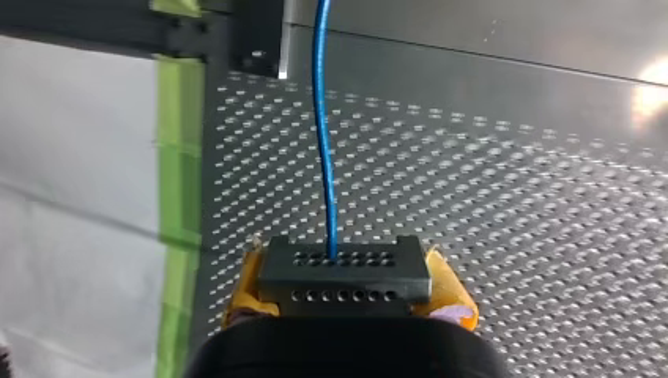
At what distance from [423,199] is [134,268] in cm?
36.5

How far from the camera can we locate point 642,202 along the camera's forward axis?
0.419 m

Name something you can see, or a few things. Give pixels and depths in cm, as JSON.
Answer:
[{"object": "table", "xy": [511, 196], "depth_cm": 44.5}]

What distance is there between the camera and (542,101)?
412 mm

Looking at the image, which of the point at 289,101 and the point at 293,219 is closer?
the point at 289,101

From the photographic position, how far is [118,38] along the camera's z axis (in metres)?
0.491

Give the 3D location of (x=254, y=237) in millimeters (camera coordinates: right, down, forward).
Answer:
(-91, 39, 527)

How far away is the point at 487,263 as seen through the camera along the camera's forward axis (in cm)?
47.2

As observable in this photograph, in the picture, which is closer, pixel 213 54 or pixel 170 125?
pixel 213 54

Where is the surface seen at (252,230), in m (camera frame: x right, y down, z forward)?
(-0.092, 0.032, 0.525)

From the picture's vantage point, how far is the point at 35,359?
0.721 m

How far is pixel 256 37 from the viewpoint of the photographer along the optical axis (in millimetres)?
450

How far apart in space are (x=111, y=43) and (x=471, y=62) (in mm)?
363

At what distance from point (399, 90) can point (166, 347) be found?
43.8 centimetres

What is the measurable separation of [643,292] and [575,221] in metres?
0.094

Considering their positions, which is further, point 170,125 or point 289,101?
point 170,125

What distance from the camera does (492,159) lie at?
438 millimetres

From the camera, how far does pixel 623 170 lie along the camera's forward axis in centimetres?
41.4
